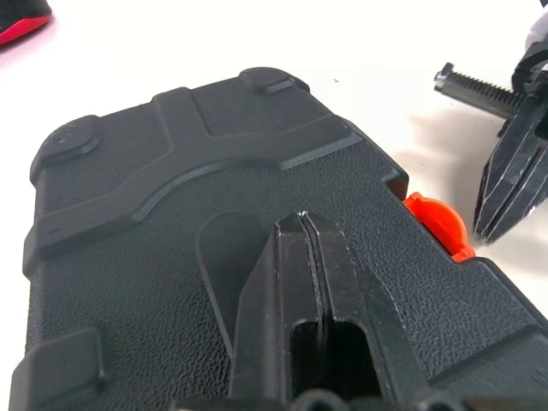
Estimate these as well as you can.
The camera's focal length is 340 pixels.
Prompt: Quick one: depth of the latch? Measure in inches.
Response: 4.3 in

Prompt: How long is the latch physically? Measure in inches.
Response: 1.1 in

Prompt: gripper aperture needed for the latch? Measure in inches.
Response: 0.4 in

